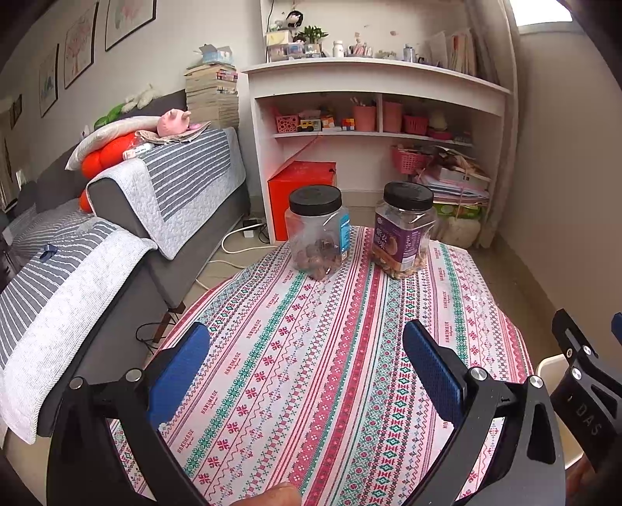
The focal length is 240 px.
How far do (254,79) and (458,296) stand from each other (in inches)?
34.60

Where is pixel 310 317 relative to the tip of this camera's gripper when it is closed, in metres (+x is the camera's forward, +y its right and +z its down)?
(0.259, 0.008, 0.063)

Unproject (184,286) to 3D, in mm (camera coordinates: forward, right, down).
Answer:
(765, -428, 102)

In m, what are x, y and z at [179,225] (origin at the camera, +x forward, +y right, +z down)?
(0.704, -0.414, -0.105)

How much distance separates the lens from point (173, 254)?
67.4 cm

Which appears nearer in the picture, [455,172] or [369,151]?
[455,172]

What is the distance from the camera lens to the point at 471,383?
6.0cm

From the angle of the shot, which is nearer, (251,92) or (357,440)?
(357,440)

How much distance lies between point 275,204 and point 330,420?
865 mm

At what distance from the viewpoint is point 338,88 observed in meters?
0.651

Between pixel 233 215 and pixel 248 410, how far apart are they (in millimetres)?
995

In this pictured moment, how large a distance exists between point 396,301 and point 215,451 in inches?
14.59

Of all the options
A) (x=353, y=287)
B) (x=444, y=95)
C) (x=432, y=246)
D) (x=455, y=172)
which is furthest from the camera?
(x=455, y=172)

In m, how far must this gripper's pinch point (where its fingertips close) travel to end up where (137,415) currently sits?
0.099

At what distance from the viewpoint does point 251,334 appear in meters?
0.367

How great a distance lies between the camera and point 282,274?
19.51 inches

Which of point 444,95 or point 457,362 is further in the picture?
point 444,95

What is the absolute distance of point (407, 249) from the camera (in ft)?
1.309

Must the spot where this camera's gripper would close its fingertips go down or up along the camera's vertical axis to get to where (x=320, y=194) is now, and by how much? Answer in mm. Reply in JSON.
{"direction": "up", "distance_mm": 144}

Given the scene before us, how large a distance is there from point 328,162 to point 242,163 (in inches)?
17.59

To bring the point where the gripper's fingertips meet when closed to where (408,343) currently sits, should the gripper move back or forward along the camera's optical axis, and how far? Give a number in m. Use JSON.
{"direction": "back", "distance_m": 0.027}

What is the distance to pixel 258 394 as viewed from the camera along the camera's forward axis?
28.1 cm

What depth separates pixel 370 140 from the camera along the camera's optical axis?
3.613 feet

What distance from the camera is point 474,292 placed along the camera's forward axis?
0.376m

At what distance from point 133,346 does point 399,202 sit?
0.728 metres

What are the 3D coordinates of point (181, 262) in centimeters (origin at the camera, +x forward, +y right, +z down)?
(73.7, -42.4, 1.5)

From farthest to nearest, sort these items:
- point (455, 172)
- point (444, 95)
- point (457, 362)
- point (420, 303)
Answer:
point (455, 172)
point (444, 95)
point (420, 303)
point (457, 362)
